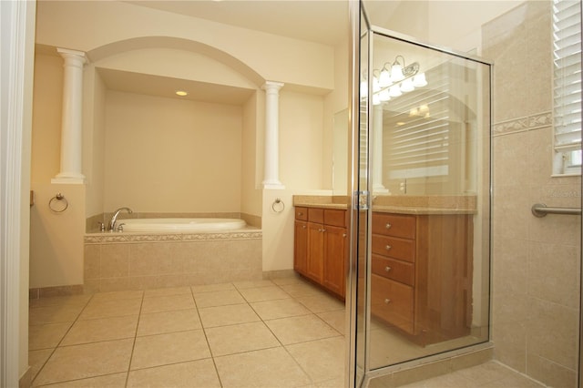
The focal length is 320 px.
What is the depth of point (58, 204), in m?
2.713
